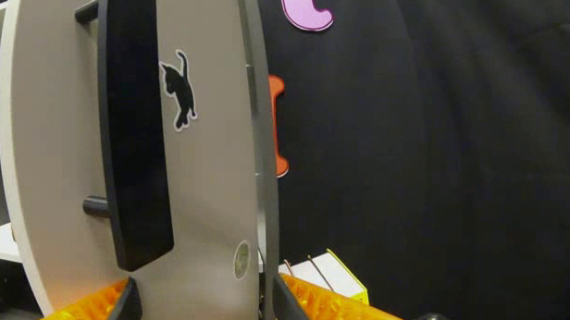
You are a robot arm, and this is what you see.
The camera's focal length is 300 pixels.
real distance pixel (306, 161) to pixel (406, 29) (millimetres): 659
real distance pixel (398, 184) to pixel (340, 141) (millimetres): 248
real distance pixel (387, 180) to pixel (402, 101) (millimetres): 281
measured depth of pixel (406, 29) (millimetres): 907
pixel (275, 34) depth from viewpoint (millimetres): 788
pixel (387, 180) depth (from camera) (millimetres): 865
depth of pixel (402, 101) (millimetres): 881
